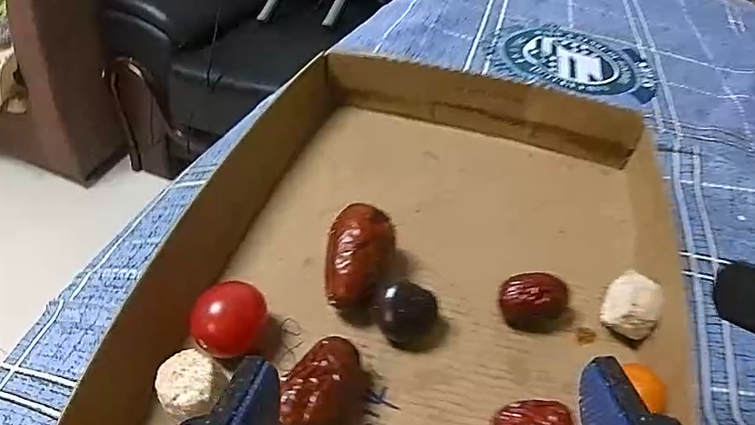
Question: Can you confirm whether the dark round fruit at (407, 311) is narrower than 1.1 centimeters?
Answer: No

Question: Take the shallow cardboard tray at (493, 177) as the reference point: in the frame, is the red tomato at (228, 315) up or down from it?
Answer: Down

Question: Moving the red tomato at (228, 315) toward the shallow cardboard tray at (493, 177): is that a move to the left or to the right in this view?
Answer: Right

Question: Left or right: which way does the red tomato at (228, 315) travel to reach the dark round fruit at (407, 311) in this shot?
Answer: Right

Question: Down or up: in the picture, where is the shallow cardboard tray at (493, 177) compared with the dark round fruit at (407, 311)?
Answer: Up

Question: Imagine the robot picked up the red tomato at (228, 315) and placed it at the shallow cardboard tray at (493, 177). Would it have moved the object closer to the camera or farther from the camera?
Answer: Farther

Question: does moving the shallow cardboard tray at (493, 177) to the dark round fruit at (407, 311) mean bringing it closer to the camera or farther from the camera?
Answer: Closer

